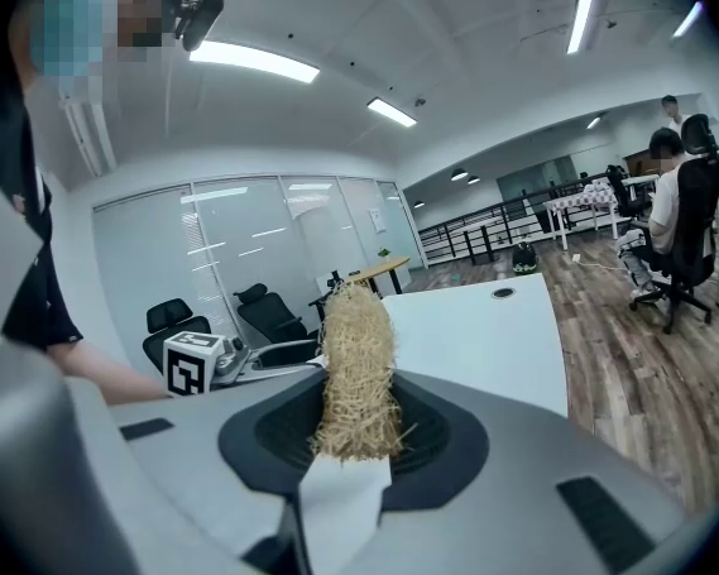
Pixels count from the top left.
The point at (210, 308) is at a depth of 165.6cm.
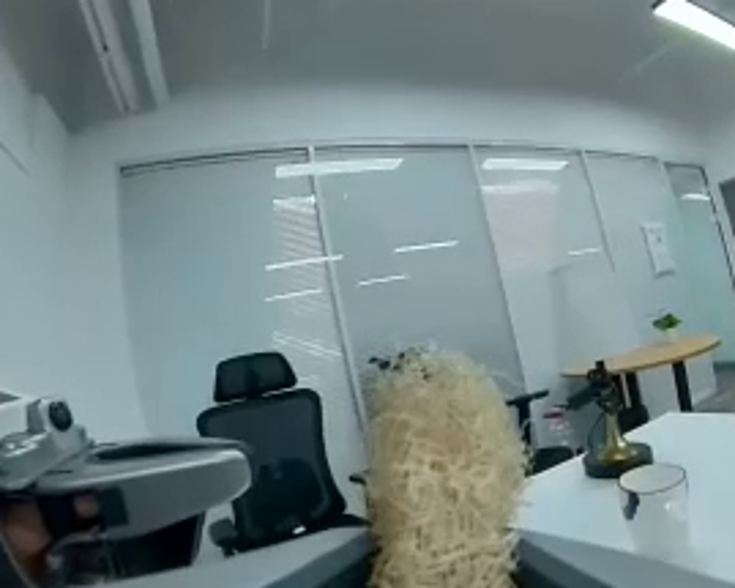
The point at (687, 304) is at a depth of 309.0cm.
